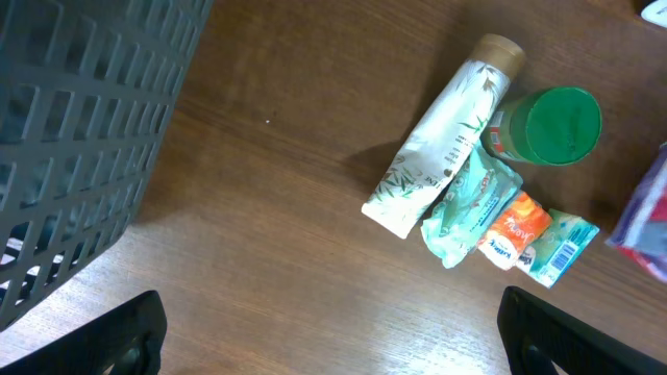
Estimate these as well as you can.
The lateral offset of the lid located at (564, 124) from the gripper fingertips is 193 mm to the right.
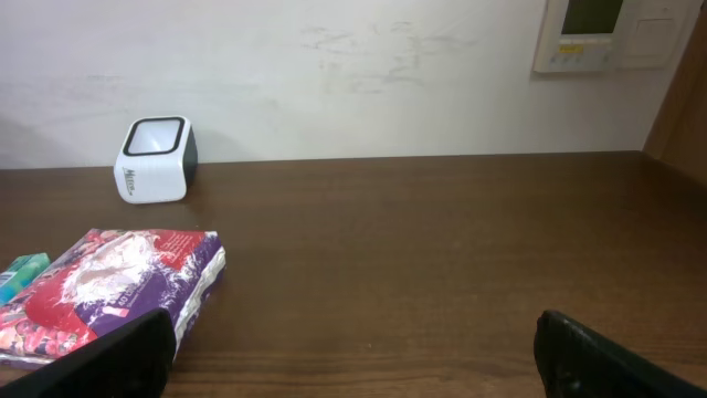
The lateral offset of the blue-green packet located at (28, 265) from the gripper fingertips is 276 mm to the left.
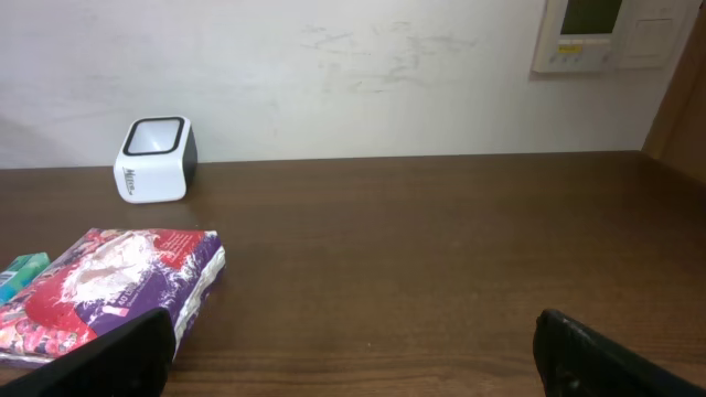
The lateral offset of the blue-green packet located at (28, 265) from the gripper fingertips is 276 mm to the left.
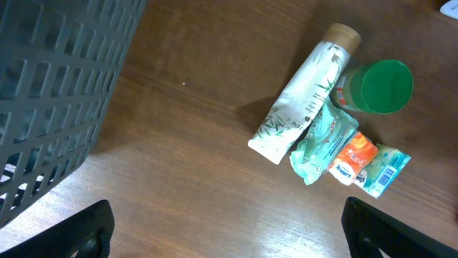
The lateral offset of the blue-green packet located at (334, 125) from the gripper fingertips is 150 mm to the right.
